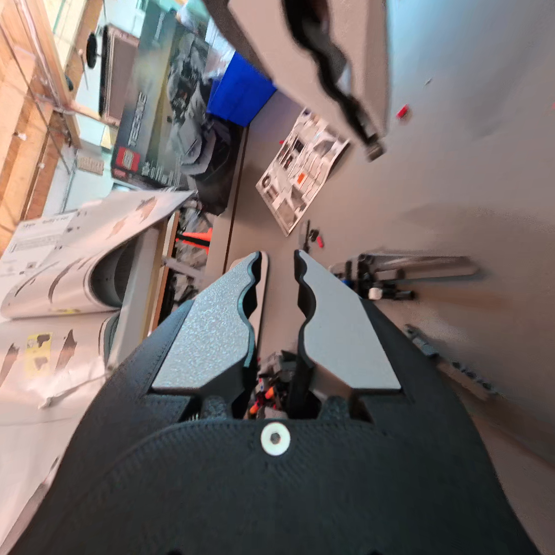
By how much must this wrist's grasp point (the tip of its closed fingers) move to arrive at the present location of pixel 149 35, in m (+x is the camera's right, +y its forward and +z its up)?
(-0.280, 0.355, 0.511)

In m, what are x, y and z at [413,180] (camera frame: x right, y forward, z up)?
(0.114, 0.195, 0.081)

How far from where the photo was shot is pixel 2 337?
29.5cm

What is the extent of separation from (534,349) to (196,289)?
394.6 centimetres

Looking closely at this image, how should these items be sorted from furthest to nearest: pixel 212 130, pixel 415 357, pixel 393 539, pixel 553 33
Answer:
pixel 212 130 > pixel 553 33 > pixel 415 357 > pixel 393 539

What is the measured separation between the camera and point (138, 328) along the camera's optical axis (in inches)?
11.25

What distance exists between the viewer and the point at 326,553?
0.036 m

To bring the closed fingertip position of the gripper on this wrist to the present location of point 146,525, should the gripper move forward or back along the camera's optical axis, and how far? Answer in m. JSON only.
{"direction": "back", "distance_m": 0.113}

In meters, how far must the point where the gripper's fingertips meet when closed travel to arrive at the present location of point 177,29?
0.711

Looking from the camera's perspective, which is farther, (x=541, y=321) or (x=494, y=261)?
(x=494, y=261)

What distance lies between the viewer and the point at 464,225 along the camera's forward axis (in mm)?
157

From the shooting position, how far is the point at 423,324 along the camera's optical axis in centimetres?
16.7

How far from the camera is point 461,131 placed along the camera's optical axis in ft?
0.559

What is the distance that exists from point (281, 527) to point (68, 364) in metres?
0.334

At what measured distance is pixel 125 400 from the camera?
2.35 inches

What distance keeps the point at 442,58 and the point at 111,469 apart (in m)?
0.313

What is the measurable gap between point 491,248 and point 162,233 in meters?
0.379

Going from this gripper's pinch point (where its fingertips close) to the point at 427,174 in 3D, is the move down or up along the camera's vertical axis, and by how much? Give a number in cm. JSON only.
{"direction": "up", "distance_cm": 6.6}

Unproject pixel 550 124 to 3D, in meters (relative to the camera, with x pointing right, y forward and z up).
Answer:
(0.154, 0.132, 0.087)

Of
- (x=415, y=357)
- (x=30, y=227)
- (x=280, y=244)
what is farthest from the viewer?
(x=30, y=227)

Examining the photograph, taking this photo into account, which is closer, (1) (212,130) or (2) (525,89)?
(2) (525,89)

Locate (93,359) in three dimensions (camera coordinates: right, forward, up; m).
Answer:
(-0.205, 0.260, -0.092)

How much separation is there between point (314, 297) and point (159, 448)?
0.219ft

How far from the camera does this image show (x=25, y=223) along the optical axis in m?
0.431

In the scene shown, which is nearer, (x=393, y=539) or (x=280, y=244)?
(x=393, y=539)

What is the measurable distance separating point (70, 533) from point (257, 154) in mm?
561

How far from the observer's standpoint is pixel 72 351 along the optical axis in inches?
10.48
